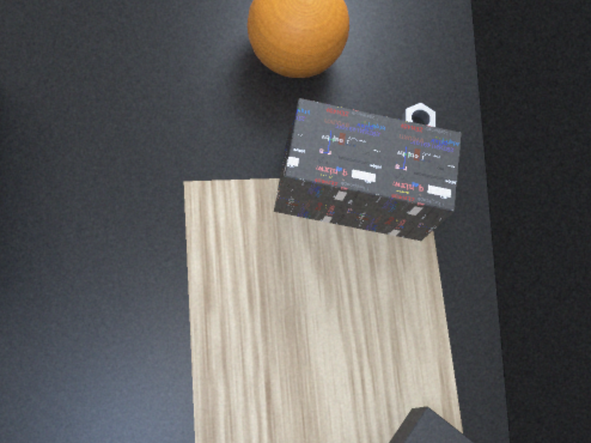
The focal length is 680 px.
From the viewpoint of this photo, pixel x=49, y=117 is 548 mm away.
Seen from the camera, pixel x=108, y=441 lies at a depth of 479 mm.
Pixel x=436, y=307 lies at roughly 543 mm from the camera.
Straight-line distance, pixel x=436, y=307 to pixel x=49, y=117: 348 mm.
